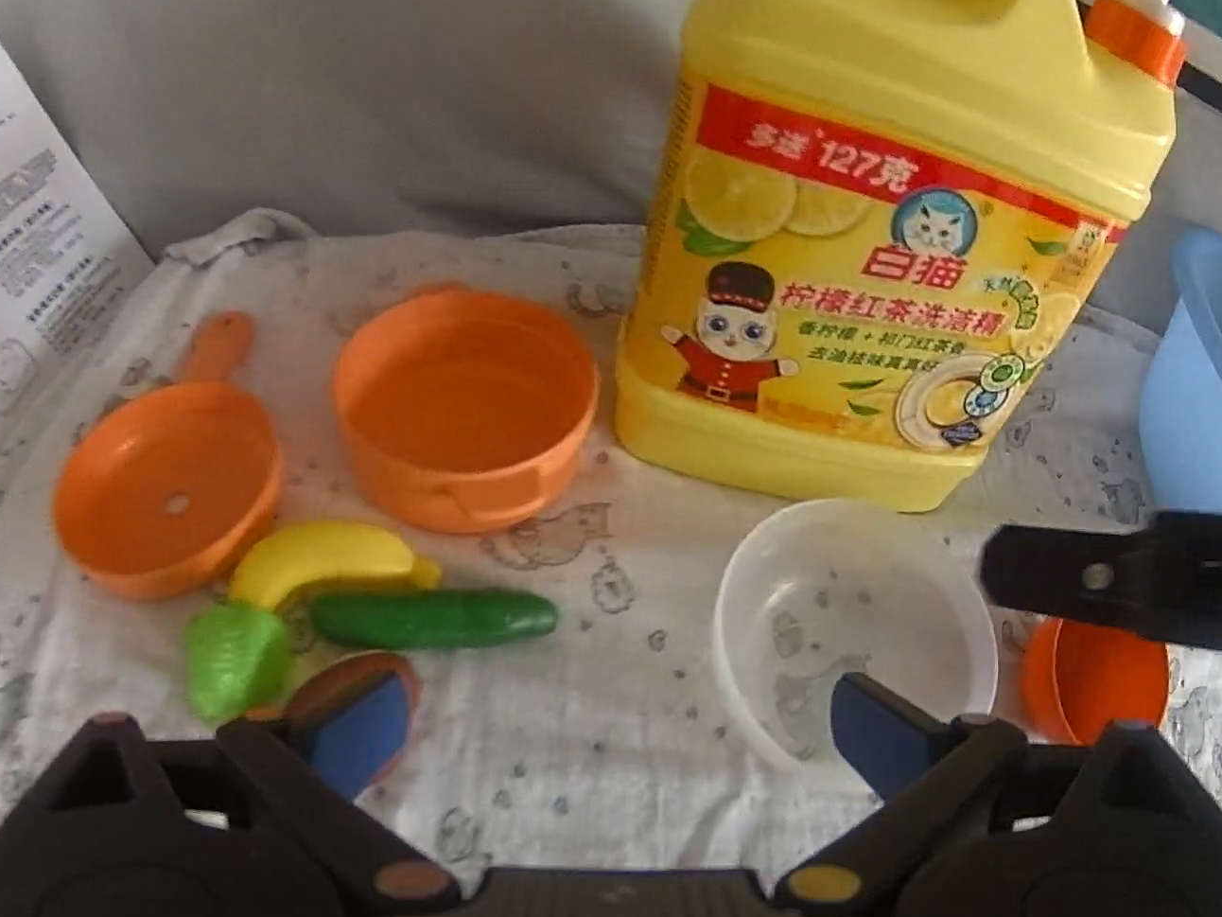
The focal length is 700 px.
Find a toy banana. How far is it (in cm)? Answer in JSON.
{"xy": [326, 563], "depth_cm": 20.1}
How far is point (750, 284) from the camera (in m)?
0.20
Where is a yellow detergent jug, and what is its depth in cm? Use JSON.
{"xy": [884, 213], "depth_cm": 16.9}
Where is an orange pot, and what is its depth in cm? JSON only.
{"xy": [468, 407], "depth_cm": 25.9}
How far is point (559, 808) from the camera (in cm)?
18.6
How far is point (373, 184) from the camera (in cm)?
34.1
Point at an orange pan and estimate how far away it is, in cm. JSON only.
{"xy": [165, 487], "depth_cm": 22.4}
